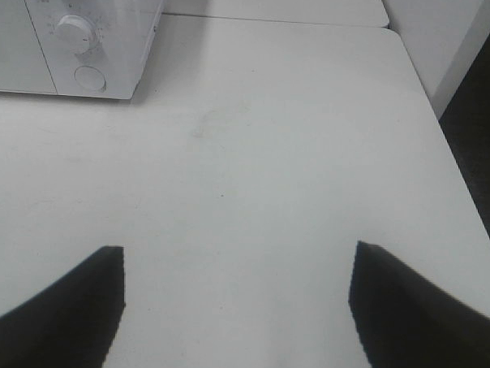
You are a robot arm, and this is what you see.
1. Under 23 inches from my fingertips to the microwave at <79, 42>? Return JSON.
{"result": true}
